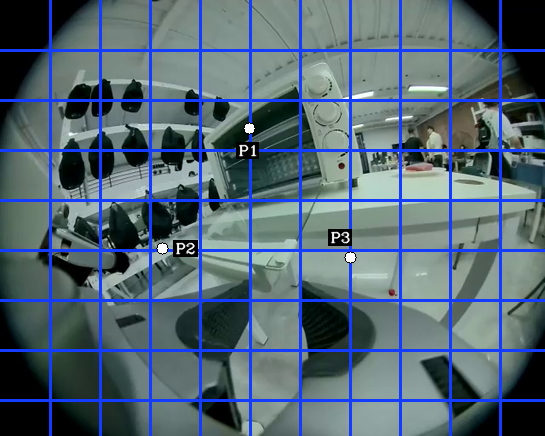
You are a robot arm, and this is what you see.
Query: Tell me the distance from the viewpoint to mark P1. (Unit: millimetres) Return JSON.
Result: {"result_mm": 322}
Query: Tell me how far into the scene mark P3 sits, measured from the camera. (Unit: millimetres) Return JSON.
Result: {"result_mm": 1115}
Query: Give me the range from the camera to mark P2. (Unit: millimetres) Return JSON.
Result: {"result_mm": 617}
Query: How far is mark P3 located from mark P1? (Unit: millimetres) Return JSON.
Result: {"result_mm": 1292}
